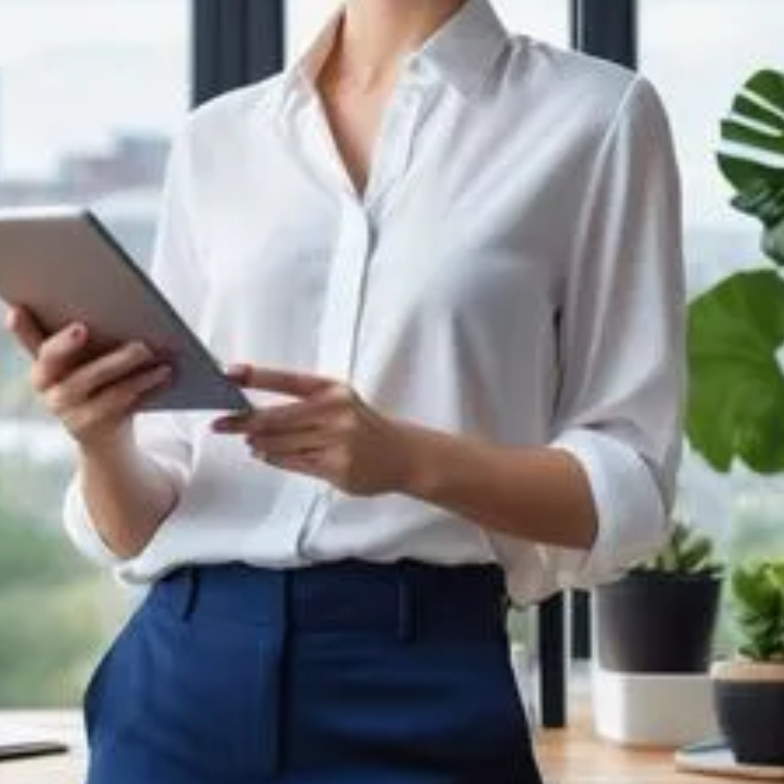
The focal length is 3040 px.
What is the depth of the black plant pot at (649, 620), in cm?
324.4
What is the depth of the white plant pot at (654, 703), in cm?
317.2
